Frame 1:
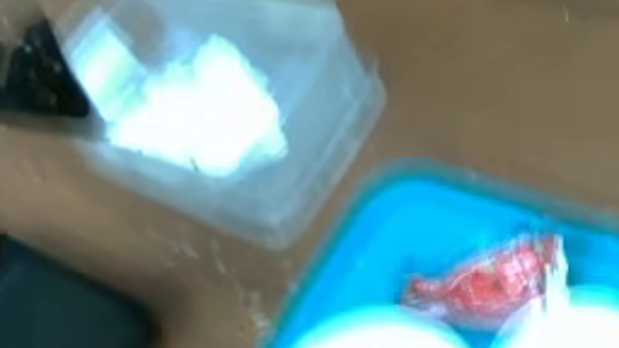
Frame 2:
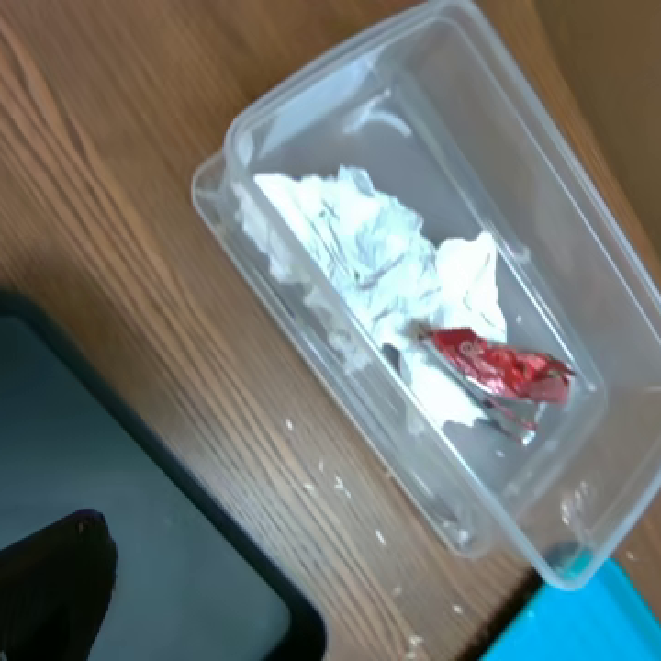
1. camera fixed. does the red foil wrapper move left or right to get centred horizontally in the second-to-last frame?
left
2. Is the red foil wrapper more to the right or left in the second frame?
right
